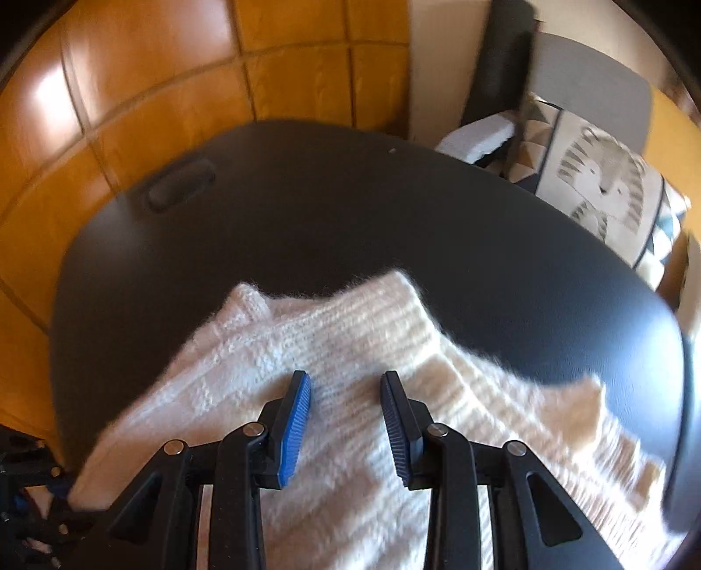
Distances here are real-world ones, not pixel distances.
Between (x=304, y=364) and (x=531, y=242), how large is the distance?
0.206 metres

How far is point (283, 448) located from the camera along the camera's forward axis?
7.0 centimetres

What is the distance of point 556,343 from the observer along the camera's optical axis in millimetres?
134

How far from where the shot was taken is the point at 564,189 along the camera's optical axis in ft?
1.346

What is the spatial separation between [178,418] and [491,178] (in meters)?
0.346

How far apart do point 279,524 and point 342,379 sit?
0.076 m

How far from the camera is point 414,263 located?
0.178 meters

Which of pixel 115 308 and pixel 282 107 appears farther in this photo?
pixel 282 107

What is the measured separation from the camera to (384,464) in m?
0.098

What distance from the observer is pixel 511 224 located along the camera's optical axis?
0.200 meters

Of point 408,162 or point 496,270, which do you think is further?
point 408,162

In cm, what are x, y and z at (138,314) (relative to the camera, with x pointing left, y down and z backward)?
(16.9, 0.6, -17.3)

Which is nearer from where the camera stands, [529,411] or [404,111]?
[529,411]

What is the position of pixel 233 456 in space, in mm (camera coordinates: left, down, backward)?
(31, 41, -61)

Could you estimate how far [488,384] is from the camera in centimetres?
11.9

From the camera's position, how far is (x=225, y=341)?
128mm

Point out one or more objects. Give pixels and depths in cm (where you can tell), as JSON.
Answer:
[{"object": "table you see wooden panels", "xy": [175, 88]}, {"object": "black table", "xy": [350, 219], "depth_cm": 21.0}, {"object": "tiger-print cushion", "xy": [609, 184]}, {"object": "grey chair", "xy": [587, 83]}, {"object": "sweater", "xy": [350, 350], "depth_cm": 12.4}]

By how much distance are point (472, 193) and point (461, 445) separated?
0.788ft
